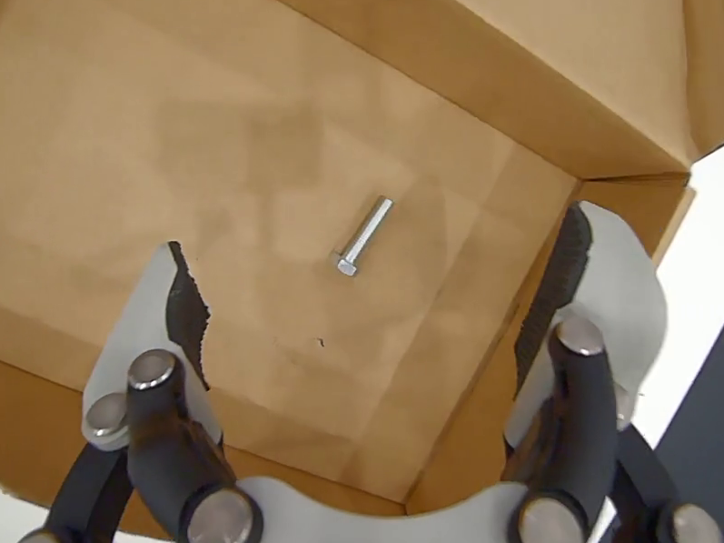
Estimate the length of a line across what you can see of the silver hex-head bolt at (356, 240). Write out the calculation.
Physical span ~ 3.9 cm
Opposite edges: (340, 271), (379, 197)
Span in pixels = sqrt((379 - 340)**2 + (271 - 197)**2) = 84 px
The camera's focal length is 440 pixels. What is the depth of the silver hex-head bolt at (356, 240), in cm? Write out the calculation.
Distance from the camera = focal length * physical span / span in pixels = 440 * 3.9 / 84 = 20.4 cm
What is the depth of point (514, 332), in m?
0.23
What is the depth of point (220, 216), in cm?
20.2
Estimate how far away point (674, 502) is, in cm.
7.1
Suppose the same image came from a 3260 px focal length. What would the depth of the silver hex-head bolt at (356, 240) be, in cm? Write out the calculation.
Distance from the camera = focal length * physical span / span in pixels = 3260 * 3.9 / 84 = 151.4 cm
